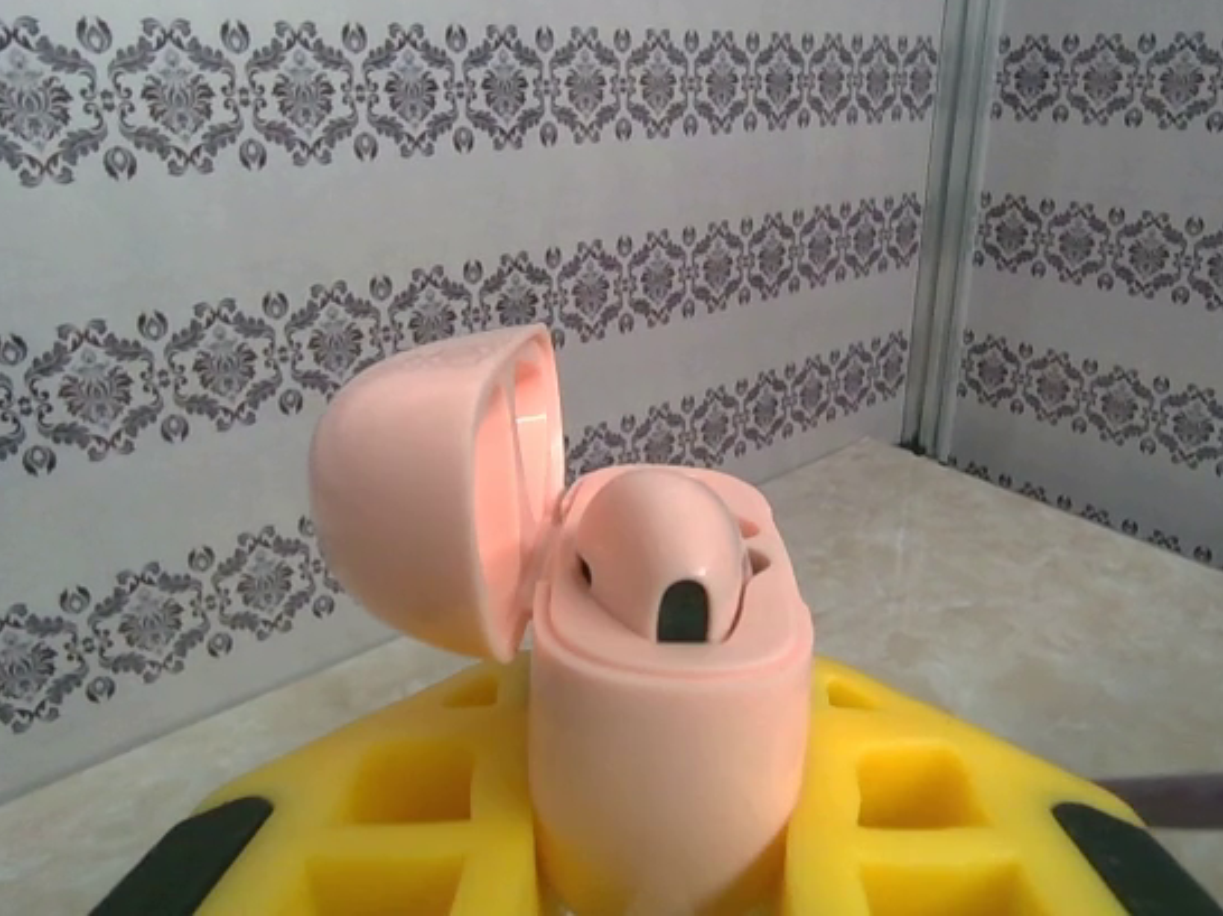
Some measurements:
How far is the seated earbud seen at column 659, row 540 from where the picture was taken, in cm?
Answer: 6.1 cm.
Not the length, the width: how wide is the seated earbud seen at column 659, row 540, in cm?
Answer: 1.3 cm.
